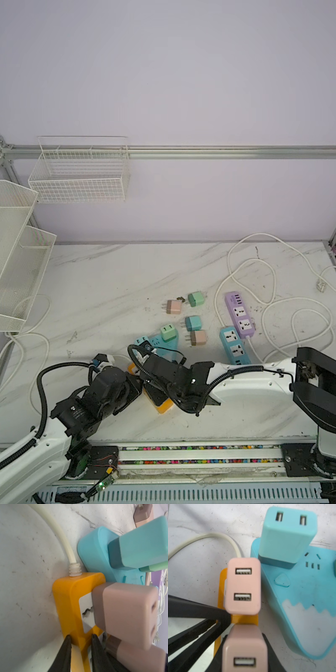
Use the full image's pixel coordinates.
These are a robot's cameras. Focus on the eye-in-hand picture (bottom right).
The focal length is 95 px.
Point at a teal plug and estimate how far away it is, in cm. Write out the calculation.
Pixel: (288, 533)
Edges: (261, 533), (310, 542)
Apparent span = √((310 - 261)² + (542 - 533)²) = 50 px
True span ≈ 3.8 cm
Depth = focal length × true span / apparent span = 95 × 3.8 / 50 = 7.2 cm
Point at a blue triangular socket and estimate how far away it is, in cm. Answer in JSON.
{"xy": [315, 594], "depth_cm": 9.6}
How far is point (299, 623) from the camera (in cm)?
8.6
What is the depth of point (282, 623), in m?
0.096
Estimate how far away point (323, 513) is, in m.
0.160
